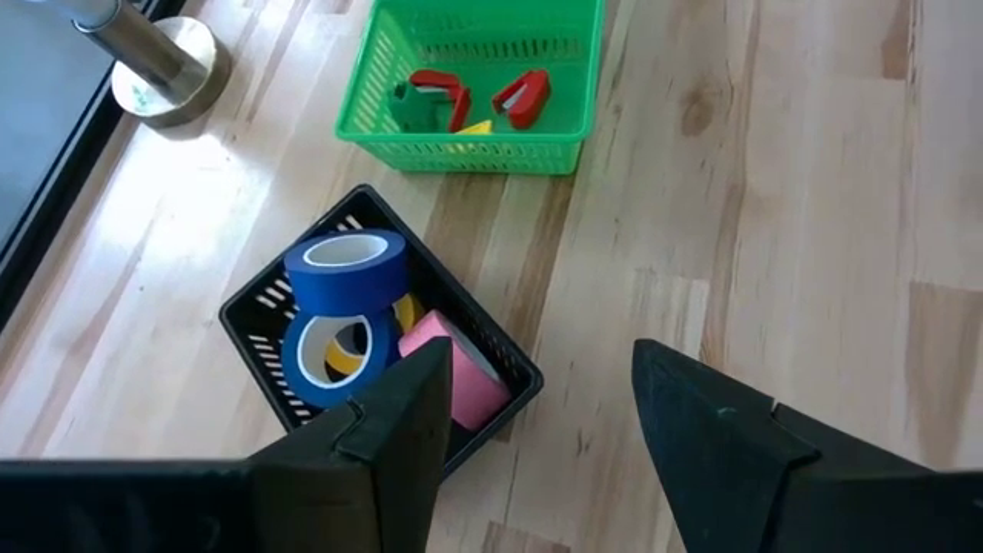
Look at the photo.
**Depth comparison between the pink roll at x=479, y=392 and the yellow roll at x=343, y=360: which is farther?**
The yellow roll.

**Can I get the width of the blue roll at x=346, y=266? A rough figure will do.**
6 cm.

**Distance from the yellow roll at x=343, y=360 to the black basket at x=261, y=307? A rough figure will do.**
6 cm.

